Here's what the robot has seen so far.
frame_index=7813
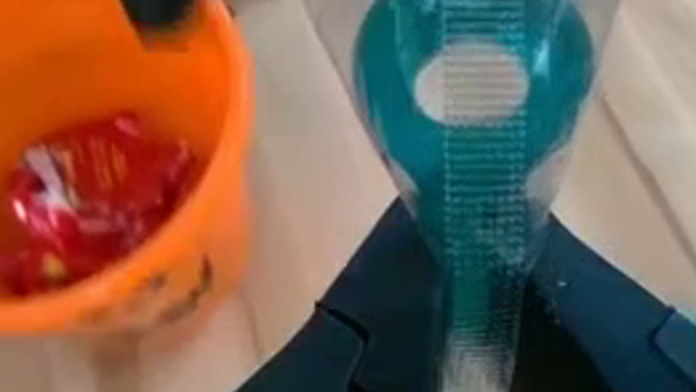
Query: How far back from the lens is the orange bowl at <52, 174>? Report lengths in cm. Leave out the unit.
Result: 40.7
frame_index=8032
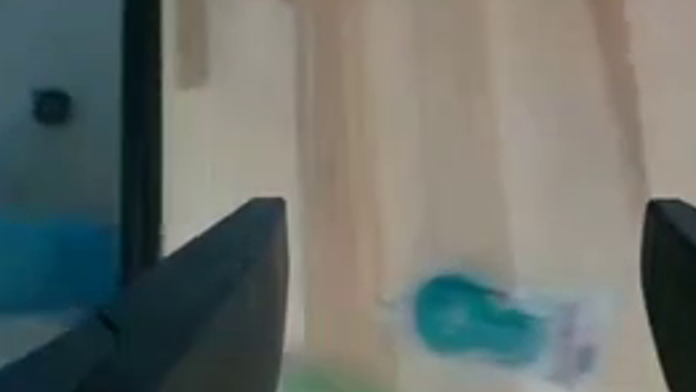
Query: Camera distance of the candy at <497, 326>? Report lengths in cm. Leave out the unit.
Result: 27.8
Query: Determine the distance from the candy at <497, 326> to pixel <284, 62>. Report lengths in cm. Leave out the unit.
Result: 12.8
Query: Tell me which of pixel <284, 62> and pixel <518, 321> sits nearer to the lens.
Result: pixel <518, 321>
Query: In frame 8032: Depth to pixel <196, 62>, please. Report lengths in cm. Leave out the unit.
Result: 35.0
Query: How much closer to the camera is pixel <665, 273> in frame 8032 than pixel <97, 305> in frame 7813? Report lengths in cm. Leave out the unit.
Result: 21.2
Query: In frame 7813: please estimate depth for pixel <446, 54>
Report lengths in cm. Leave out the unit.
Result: 8.7
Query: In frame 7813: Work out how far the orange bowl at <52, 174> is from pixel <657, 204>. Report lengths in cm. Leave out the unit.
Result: 29.2
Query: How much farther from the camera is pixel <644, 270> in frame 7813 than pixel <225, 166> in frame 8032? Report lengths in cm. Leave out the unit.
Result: 8.0
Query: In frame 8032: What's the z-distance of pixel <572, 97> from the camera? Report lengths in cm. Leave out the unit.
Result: 27.8
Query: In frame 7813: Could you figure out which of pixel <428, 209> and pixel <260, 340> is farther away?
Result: pixel <260, 340>
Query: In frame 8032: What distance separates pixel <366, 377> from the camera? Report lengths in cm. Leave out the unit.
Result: 30.2
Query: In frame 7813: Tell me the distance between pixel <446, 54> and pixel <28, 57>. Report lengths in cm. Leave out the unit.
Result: 36.2
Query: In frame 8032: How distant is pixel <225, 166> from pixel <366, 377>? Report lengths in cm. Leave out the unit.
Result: 9.7
